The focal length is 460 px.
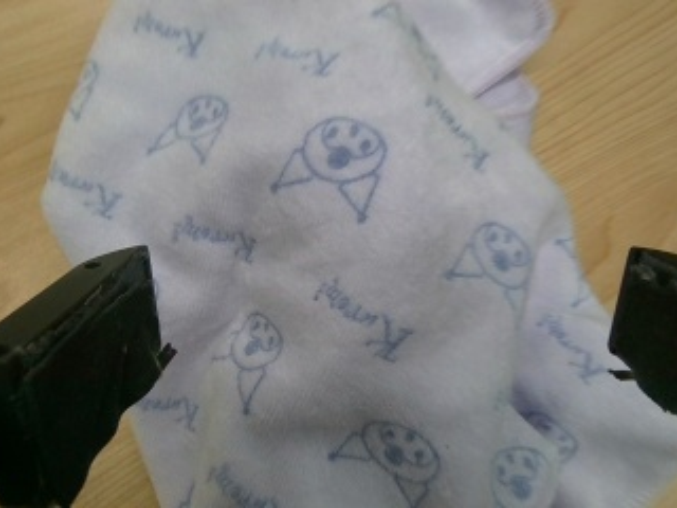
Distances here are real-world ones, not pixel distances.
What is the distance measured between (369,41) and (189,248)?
7.7cm

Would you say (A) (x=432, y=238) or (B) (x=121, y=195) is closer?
(A) (x=432, y=238)

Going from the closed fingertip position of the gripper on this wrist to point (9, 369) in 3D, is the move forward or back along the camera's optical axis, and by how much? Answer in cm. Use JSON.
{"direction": "back", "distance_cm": 5.8}

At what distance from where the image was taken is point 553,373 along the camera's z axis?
16.2 cm

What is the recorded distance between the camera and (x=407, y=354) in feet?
0.36

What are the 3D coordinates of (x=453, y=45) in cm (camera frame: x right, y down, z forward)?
(5.3, -9.6, 21.0)

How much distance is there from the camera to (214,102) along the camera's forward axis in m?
0.14

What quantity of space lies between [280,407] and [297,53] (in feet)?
0.32

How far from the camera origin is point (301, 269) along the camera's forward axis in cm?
12.0

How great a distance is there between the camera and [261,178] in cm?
12.4

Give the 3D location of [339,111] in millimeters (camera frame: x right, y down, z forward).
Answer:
(0, -37, 120)

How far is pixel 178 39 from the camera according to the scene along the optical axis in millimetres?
146

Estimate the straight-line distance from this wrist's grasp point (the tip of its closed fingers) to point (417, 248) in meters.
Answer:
0.01

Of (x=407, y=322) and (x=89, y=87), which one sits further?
(x=89, y=87)

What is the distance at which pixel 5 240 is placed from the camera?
0.17m

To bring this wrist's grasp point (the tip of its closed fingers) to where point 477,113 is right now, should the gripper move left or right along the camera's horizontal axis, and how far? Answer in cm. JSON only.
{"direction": "right", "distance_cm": 2.8}

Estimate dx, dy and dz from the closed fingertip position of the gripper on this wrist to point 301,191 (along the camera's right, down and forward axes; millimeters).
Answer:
(-19, -18, 7)

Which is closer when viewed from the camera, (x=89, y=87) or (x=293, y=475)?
(x=293, y=475)

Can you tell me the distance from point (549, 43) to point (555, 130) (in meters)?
0.04

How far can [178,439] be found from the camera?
0.443ft

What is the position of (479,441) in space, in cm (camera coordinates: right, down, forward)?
(3.4, 4.6, 11.2)

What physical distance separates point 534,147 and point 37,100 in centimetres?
20.7

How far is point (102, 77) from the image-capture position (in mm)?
147

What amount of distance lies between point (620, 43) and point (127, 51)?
0.23m

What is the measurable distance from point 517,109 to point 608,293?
0.297 feet
